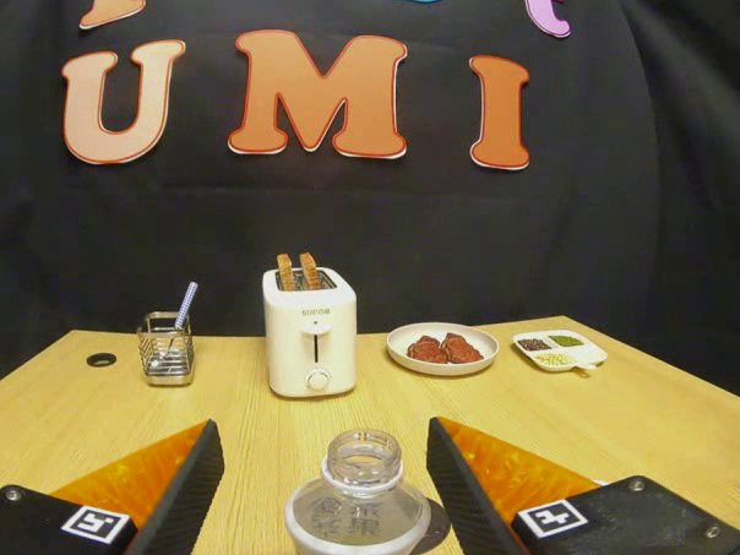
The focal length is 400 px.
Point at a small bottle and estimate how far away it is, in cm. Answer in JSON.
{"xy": [354, 515], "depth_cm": 12.5}
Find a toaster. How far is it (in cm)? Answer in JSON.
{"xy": [310, 315], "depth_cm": 49.2}
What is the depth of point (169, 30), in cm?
67.1
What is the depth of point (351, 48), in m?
0.716
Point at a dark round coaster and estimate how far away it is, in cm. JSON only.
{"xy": [436, 533], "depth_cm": 24.2}
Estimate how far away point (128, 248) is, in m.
0.726
